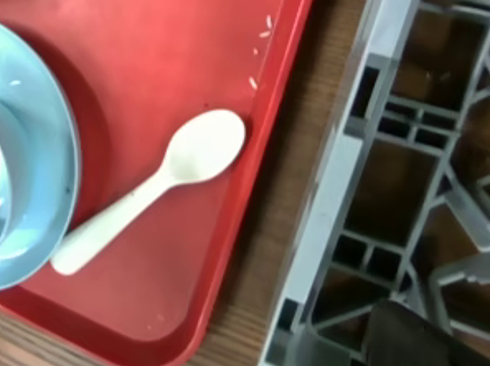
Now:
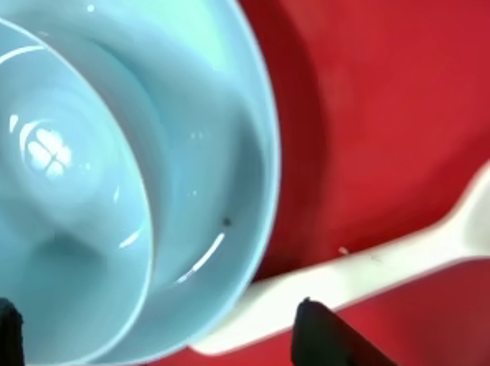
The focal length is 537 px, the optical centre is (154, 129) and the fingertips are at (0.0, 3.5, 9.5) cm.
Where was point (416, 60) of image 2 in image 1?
[140, 93]
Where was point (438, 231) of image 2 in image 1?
[157, 175]
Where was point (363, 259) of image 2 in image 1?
[128, 197]
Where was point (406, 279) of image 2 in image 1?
[148, 203]
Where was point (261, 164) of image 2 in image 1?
[74, 154]
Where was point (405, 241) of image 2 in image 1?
[144, 183]
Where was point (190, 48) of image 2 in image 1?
[41, 99]
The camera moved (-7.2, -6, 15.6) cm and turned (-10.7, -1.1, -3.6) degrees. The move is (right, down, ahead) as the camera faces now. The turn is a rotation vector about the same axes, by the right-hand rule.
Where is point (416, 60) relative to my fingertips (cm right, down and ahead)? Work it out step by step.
Match in image 1: (140, 93)
Lens distortion: small
Corrected for the turn = (140, 93) rotated by (10.7, 1.1, 3.6) degrees = (156, -11)
Parallax in x = 156 - 416 = -260 px
Pixels from centre = 156 - 154 = 2 px
Depth = (focal length * move right - pixels from centre * move ahead) / parallax = (537 * (-7.2) - 2 * 15.6) / (-260) = (-3866.4 - 31.2) / (-260) = -3897.6 / (-260) = 15.0 cm
Right of the camera = (x - centre x) * depth / focal length = (416 - 154) * 15.0 / 537 = 7.3 cm
Down from the camera = (y - centre y) * depth / focal length = (60 - 129) * 15.0 / 537 = -1.9 cm
From the fingertips = (right, down, depth) - fingertips = (7.3, -1.9, 15.0) - (0.0, 3.5, 9.5) = (7.3, -5.4, 5.5) cm
Is that point where the fingertips would close? no
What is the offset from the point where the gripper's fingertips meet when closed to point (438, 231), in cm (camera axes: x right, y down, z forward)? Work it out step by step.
Match in image 1: (157, 175)
Lens distortion: small
Corrected for the turn = (157, 175) rotated by (10.7, 1.1, 3.6) degrees = (168, 75)
Parallax in x = 168 - 438 = -270 px
Pixels from centre = 168 - 154 = 14 px
Depth = (focal length * move right - pixels from centre * move ahead) / parallax = (537 * (-7.2) - 14 * 15.6) / (-270) = (-3866.4 - 218.4) / (-270) = -4084.8 / (-270) = 15.1 cm
Right of the camera = (x - centre x) * depth / focal length = (438 - 154) * 15.1 / 537 = 8.0 cm
Down from the camera = (y - centre y) * depth / focal length = (231 - 129) * 15.1 / 537 = 2.9 cm
From the fingertips = (right, down, depth) - fingertips = (8.0, 2.9, 15.1) - (0.0, 3.5, 9.5) = (8.0, -0.6, 5.6) cm
Is that point where the fingertips would close? no
